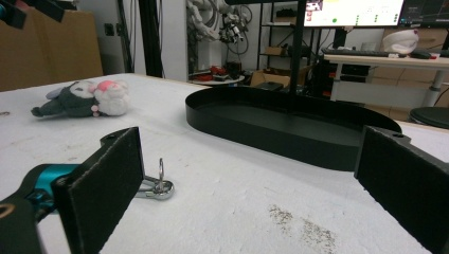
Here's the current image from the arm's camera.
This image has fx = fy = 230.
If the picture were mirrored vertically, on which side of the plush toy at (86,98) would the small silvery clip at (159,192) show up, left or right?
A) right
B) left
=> A) right
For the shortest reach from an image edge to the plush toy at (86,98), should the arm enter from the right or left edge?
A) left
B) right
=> A) left
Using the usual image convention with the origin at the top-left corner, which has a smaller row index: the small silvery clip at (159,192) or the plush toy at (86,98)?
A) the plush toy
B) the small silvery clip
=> A) the plush toy
